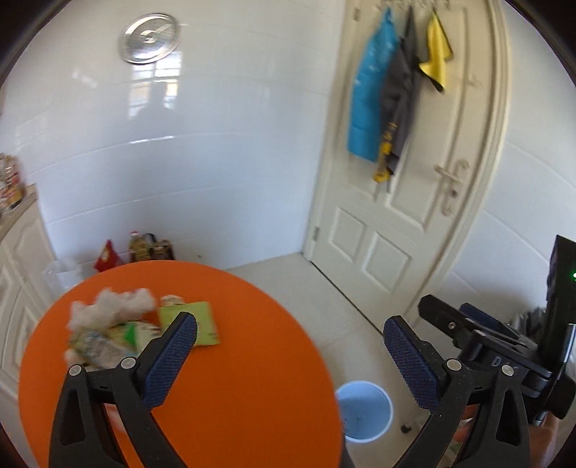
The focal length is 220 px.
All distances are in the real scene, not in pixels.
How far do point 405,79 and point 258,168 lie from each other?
3.159 ft

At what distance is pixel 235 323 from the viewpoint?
40.0cm

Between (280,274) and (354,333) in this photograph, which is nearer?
(354,333)

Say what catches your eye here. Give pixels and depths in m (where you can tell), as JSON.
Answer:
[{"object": "flat green paper packet", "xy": [207, 326], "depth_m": 0.367}, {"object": "trash", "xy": [119, 331]}, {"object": "pale blue plastic bucket", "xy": [364, 410]}, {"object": "round orange table", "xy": [223, 388], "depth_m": 0.291}]

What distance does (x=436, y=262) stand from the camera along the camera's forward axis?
3.184ft

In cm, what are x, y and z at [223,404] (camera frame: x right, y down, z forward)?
(-9.5, 24.9, 26.9)

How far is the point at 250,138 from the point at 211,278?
924mm

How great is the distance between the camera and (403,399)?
33.04 inches

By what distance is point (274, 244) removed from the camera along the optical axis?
5.527ft

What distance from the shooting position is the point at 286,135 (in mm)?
1222

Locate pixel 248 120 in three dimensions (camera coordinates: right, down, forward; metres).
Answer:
(-0.193, -0.655, 1.064)

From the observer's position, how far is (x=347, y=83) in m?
1.13

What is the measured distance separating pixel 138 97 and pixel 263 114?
2.212 feet

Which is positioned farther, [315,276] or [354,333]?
[315,276]

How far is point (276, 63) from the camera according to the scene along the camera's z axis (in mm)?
915

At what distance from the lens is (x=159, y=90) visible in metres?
0.74

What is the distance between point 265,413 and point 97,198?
1220 millimetres

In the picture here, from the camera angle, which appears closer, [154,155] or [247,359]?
[247,359]
